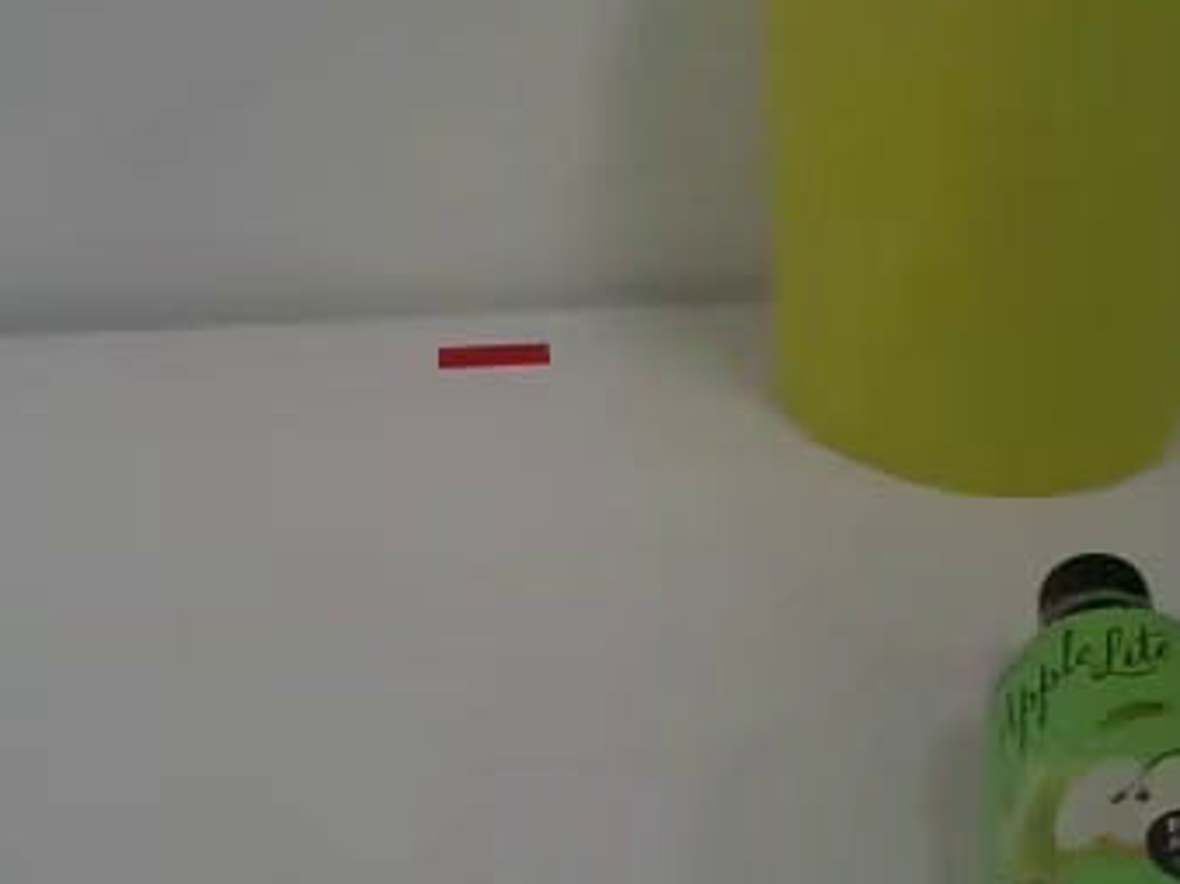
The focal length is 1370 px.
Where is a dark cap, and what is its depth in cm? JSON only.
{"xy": [1080, 579], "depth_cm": 37.2}
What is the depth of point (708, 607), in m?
0.432
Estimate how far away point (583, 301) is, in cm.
60.2
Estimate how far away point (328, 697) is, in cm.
39.5
